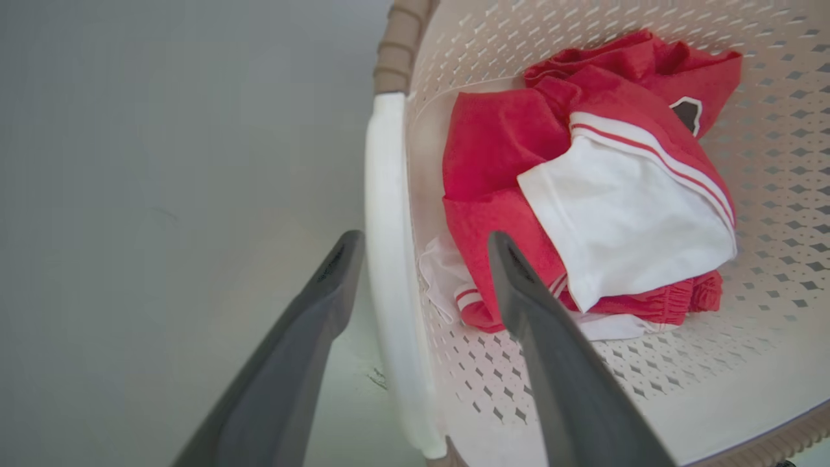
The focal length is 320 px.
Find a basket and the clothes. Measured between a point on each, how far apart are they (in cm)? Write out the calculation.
Basket: pixel (765, 195), depth: about 20.1 cm
Clothes: pixel (583, 195), depth: about 16.4 cm
Offset across the image: about 14.9 cm
Depth offset = 20.1 - 16.4 = 3.7 cm
Straight-line distance = sqrt(offset across the image^2 + depth offset^2) = sqrt(14.9^2 + 3.7^2) = 15.4 cm
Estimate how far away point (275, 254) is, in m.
0.22
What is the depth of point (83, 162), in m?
0.19
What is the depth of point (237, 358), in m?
0.23
